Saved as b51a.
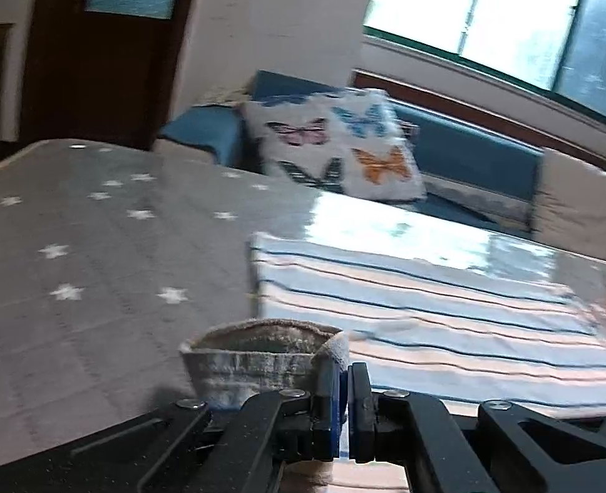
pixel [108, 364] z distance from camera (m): 0.3
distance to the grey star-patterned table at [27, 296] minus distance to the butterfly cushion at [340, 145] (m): -1.4
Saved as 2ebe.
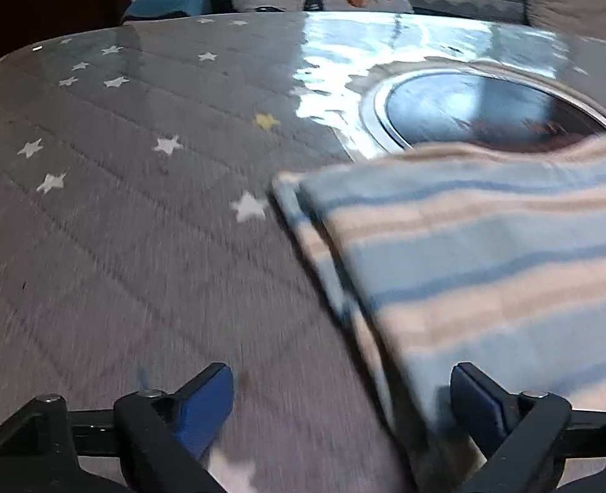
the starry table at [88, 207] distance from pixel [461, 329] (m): 0.2
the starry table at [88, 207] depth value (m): 0.3
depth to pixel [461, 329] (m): 0.2
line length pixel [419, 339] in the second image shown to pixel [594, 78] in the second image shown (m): 0.5
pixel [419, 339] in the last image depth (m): 0.2
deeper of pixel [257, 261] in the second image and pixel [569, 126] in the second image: pixel [569, 126] in the second image
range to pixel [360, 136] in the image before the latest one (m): 1.7
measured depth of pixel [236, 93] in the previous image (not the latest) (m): 1.9
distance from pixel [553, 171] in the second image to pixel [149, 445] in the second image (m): 0.3
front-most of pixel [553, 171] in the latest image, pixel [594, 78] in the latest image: pixel [553, 171] in the latest image
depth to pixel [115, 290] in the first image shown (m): 0.4
